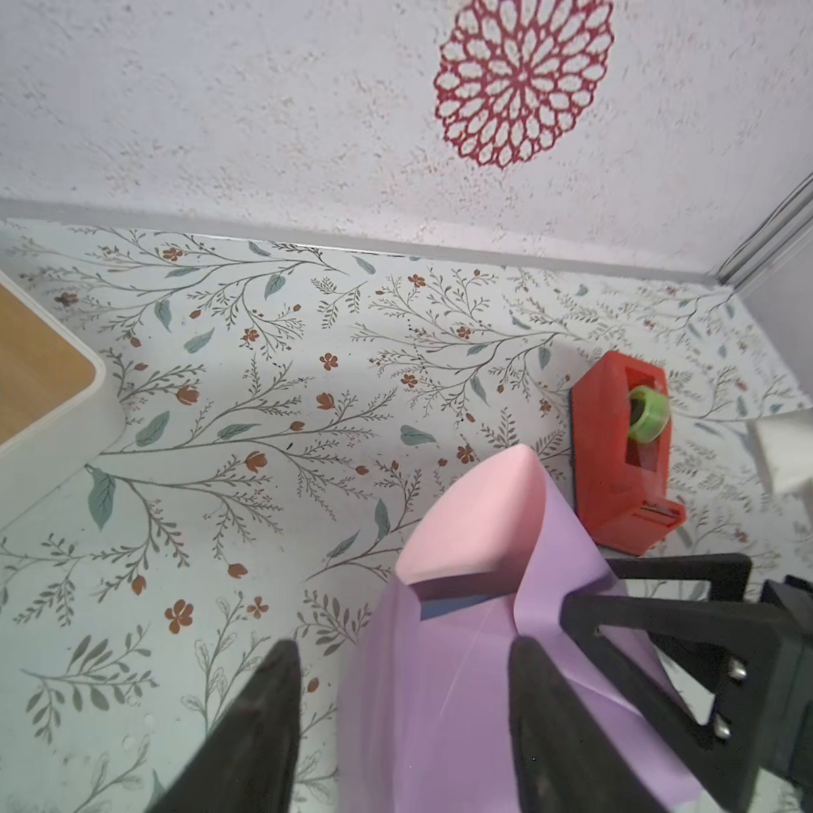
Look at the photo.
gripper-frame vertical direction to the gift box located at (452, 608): down
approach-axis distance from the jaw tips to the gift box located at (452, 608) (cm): 7
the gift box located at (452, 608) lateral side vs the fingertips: right
